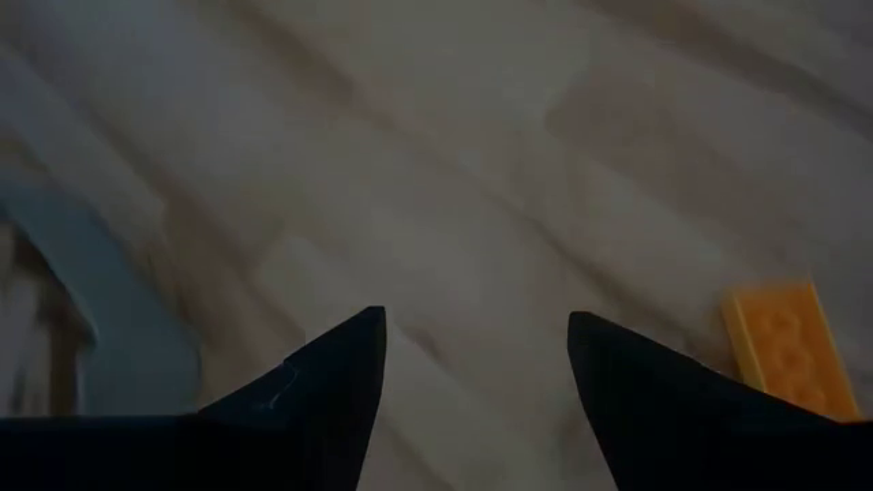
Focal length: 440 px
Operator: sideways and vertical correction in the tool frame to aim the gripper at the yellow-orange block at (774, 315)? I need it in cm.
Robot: right 13.5 centimeters and down 3.9 centimeters
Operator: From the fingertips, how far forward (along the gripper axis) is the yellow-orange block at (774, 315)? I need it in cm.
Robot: around 7.4 centimeters
